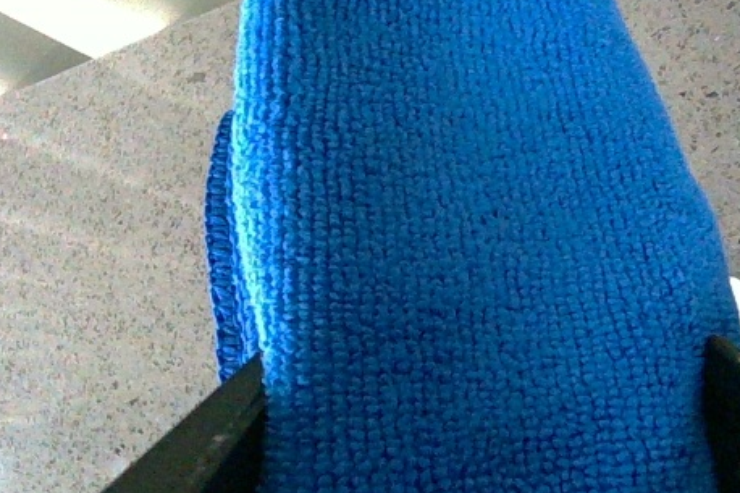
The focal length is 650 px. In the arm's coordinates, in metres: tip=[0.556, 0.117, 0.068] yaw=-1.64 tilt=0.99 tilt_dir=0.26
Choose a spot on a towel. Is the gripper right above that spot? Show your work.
Towel: pixel (449, 248)
Going straight down, the gripper lands at: (488, 360)
Gap right in the image ≈ 0.001 m
Gap up in the image ≈ 0.012 m
Image right, in the arm's axes = (cos(yaw), sin(yaw)) = (cos(-1.64), sin(-1.64)) = (-0.069, -0.998)
Image up, in the arm's axes = (-sin(yaw), cos(yaw)) = (0.998, -0.069)
Move = gap right × image right + gap up × image up = 0.001 × (-0.069, -0.998) + 0.012 × (0.998, -0.069) = (0.012, -0.002) m
Goal = tip + move = (0.556, 0.117) + (0.012, -0.002) = (0.568, 0.115) m
Length of the move = √(0.012² + (-0.002)²) = 0.012 m
Lined up (within 0.02 m)? 0.012 < 0.02, so yes
